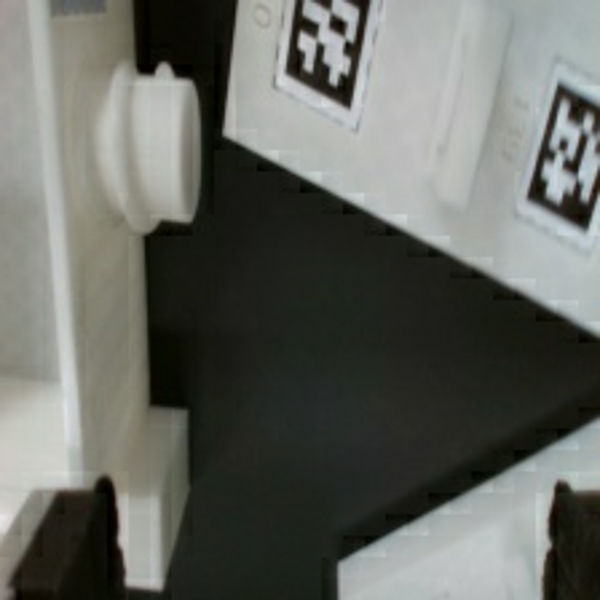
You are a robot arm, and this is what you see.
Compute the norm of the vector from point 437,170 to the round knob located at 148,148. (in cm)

7.5 cm

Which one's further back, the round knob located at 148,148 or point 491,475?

Point 491,475 is deeper.

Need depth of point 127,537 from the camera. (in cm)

I'd estimate 13.5 cm.

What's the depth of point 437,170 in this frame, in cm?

Point 437,170 sits about 11.5 cm away.

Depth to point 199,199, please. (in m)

It's 0.142 m away.

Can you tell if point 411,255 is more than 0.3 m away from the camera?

no

